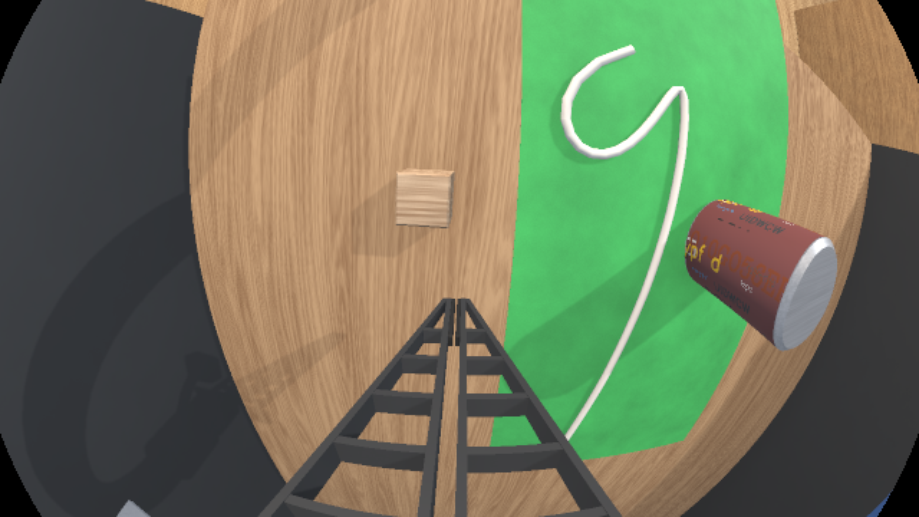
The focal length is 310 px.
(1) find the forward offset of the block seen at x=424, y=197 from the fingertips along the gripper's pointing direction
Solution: 4 cm
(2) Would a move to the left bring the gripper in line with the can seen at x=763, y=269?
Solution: no
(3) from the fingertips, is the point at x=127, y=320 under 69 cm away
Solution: yes
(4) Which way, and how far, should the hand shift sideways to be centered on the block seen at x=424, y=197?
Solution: left 2 cm
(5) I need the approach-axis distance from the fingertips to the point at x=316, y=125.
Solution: 7 cm
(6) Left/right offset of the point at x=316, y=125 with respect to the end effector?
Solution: left 10 cm
